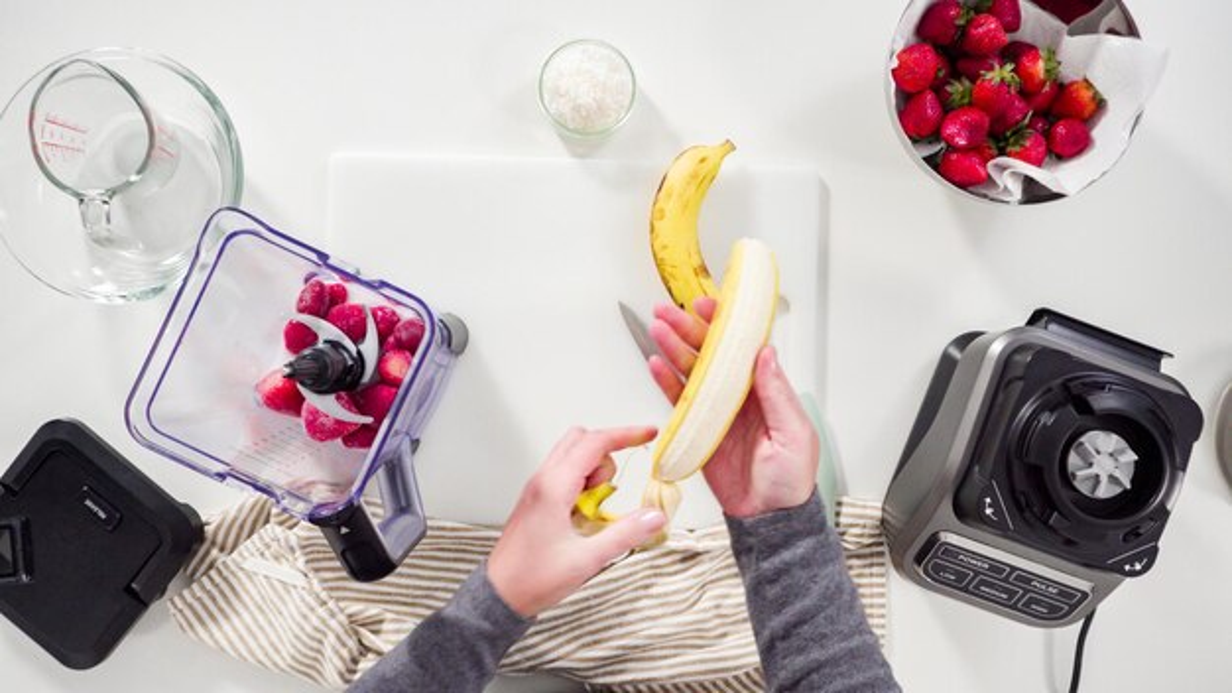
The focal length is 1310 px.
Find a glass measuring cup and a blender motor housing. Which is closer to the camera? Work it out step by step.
Glass measuring cup: pixel (99, 142), depth ≈ 90.5 cm
Blender motor housing: pixel (1042, 471), depth ≈ 80.4 cm
Compare the depths: 80.4 < 90.5
Answer: blender motor housing
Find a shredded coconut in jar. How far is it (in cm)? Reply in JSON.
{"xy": [587, 87], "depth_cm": 90.4}
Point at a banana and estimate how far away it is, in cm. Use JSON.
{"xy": [709, 384], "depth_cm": 77.2}
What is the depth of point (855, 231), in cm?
94.6
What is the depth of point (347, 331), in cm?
85.1
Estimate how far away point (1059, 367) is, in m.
0.80
